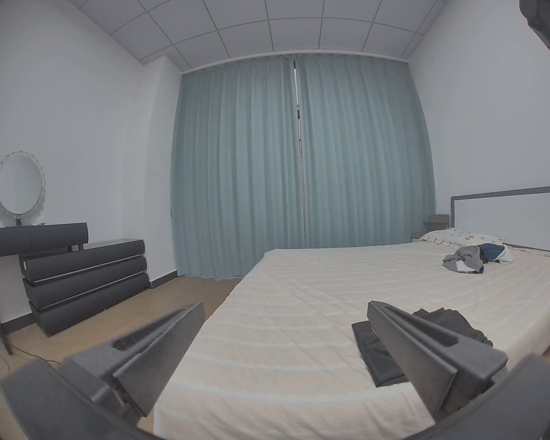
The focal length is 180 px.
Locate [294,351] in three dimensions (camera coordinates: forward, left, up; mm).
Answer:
(361, -43, -310)

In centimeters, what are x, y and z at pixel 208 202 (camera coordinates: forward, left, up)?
(203.2, 78.7, 20.7)

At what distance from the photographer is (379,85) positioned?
172.2cm

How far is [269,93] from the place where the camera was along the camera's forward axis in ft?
6.224

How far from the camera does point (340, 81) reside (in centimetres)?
179.5

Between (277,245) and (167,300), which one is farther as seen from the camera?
(277,245)

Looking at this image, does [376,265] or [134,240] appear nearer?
[376,265]

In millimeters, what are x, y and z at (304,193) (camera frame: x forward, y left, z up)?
(1892, -315, 291)

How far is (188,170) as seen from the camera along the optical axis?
2057mm

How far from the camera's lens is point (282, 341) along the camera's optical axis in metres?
0.402

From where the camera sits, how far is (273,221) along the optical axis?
194.5 centimetres

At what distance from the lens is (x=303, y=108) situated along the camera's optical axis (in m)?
1.852

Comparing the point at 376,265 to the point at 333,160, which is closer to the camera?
the point at 376,265

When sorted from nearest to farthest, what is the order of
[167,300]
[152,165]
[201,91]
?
[167,300] → [152,165] → [201,91]

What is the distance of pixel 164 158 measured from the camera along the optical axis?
1928mm

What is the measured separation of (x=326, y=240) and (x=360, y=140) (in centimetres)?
120.4

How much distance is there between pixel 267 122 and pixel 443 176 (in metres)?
2.176

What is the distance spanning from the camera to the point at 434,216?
168.3 centimetres

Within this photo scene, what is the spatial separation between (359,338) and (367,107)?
235.1cm

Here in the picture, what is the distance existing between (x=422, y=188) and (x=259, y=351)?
7.816ft

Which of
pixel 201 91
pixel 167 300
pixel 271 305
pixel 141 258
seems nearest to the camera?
pixel 271 305

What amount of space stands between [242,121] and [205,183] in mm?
864

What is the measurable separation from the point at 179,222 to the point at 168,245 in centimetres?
31.8
